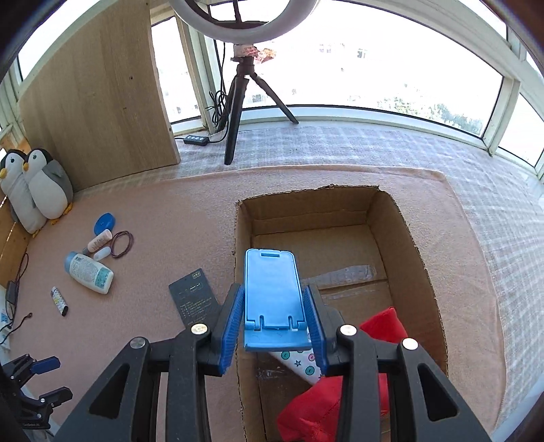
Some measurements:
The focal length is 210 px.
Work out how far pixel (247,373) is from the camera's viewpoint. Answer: I'd estimate 5.7 inches.
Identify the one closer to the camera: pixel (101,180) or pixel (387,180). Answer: It's pixel (387,180).
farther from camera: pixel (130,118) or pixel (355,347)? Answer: Pixel (130,118) is deeper.
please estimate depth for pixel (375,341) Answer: 2.8 inches or so.
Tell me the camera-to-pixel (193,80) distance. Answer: Depth: 12.8 inches.
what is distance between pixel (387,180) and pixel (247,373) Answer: Just about 13.3 inches.
